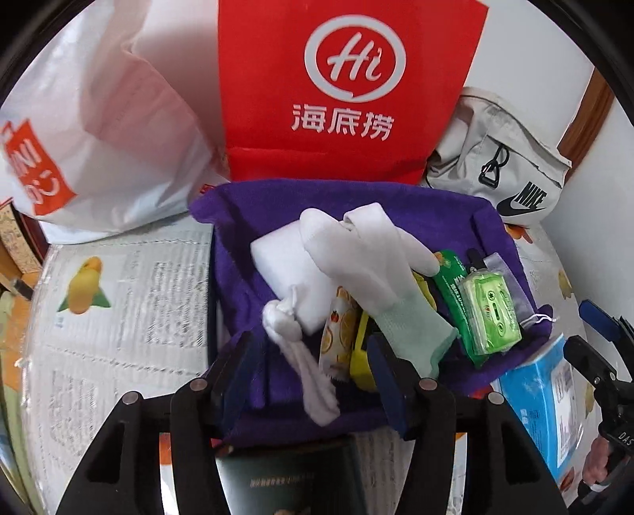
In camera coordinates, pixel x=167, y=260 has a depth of 19.7 cm.
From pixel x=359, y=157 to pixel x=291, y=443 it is 25.0 cm.
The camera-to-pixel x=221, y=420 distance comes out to 6.2 cm.
